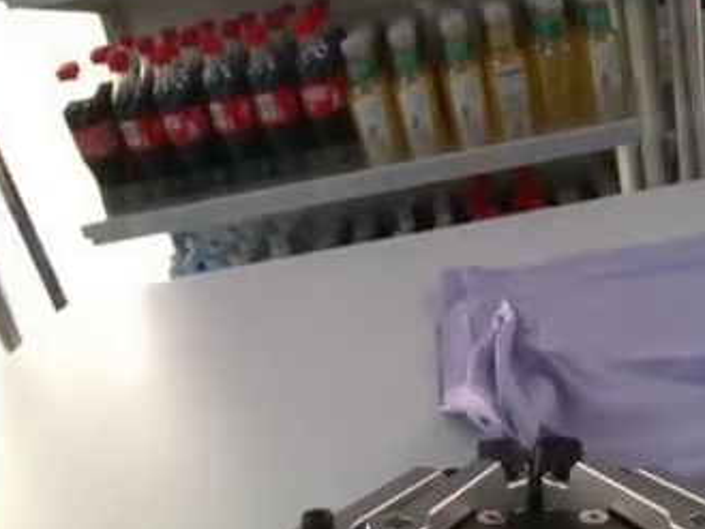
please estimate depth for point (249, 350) The depth of point (249, 350) is 47.7 cm.
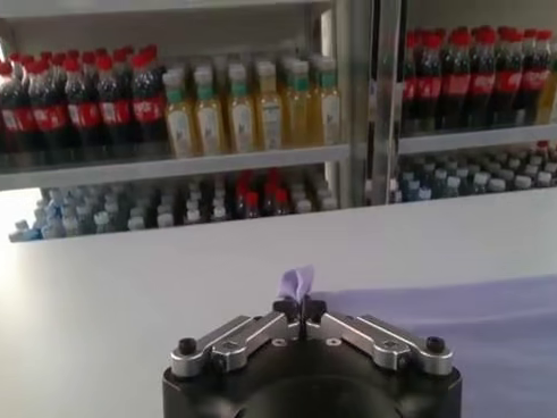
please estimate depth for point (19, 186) The depth of point (19, 186) is 85.3 cm.
